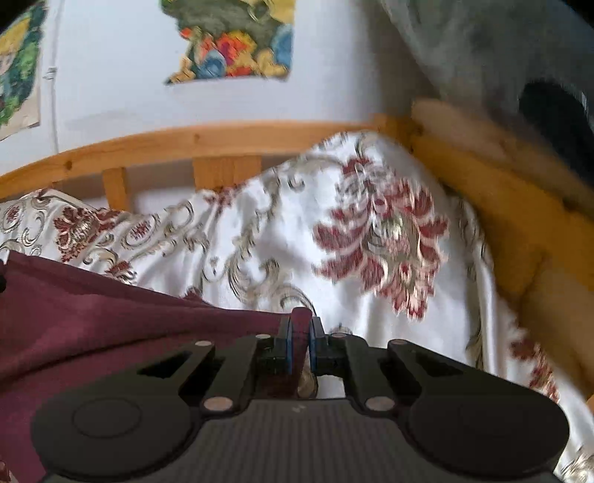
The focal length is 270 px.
Which one is farther, camera-wise: the spot at (461, 159) or the spot at (235, 96)? Answer: spot at (235, 96)
Is the camera more than 0.23 meters away from the spot at (307, 66)? Answer: yes
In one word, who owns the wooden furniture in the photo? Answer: Unknown
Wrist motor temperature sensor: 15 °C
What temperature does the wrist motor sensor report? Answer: 15 °C
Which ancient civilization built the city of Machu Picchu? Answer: Machu Picchu was built by the Inca civilization.
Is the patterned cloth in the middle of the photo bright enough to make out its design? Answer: Yes, the scene is bright enough for the cloth's design to be clearly visible.
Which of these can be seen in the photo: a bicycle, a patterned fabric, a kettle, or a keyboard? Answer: Fabric
Which of the spot at (371, 373) and the spot at (459, 271) is the camera farther from? Answer: spot at (459, 271)
Say the depth of the wooden side rail at (501, 208). Give it in m. Just the number. Answer: 0.253
